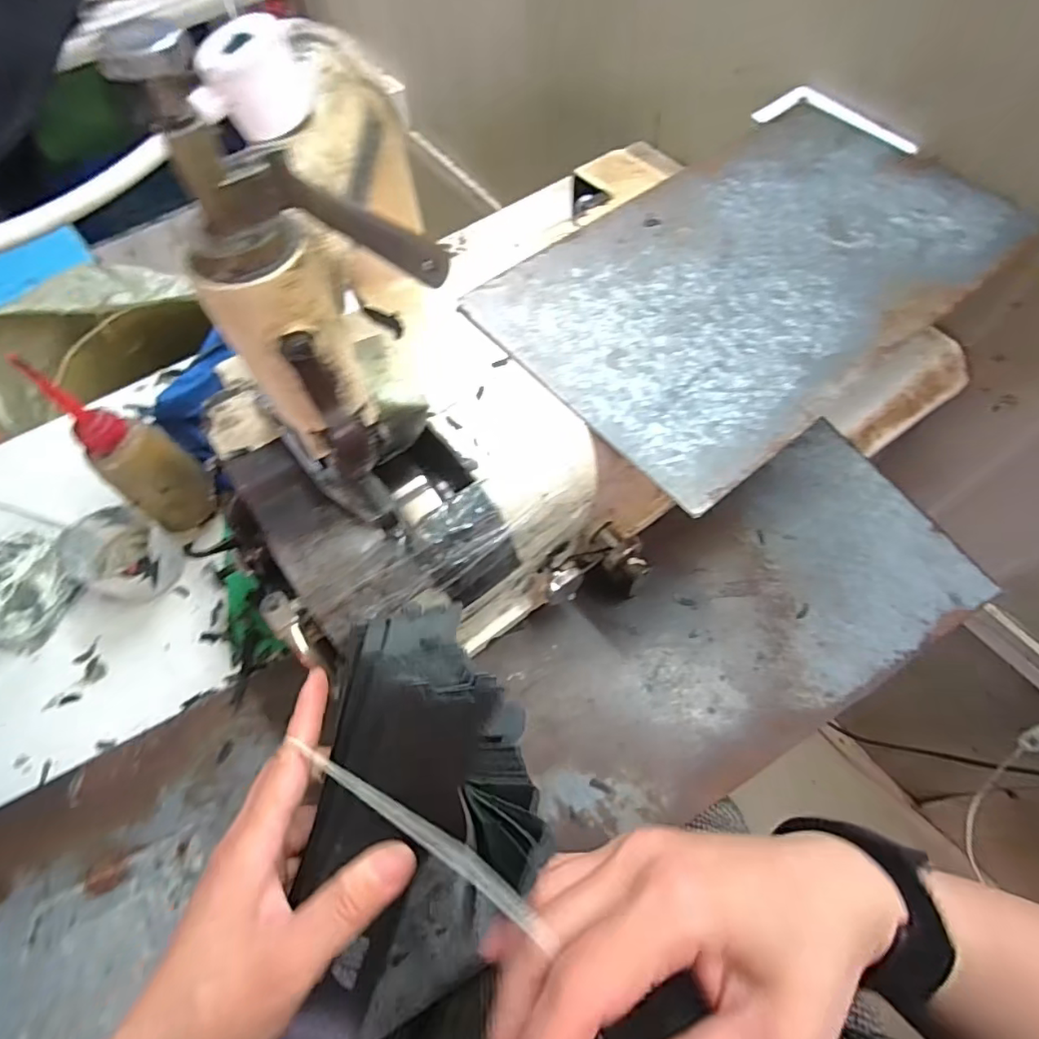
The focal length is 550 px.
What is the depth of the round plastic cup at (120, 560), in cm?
46.6
